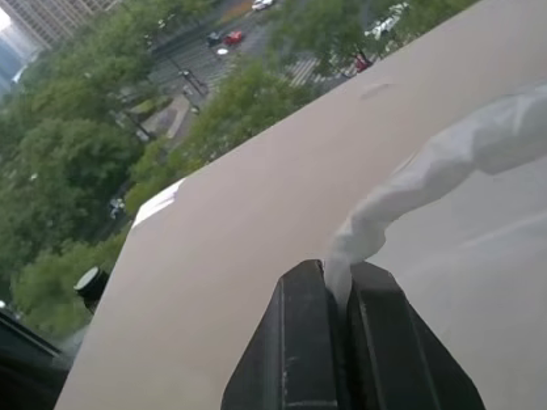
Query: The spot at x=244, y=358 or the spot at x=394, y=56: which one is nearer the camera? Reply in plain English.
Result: The spot at x=244, y=358 is closer.
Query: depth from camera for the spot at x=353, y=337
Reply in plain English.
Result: Approximately 0.072 metres.
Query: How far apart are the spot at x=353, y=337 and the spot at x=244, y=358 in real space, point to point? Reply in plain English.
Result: About 0.016 metres apart.
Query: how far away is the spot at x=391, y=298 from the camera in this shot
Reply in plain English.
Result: About 0.075 metres.
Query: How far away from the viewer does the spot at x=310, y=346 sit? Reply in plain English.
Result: About 0.067 metres.
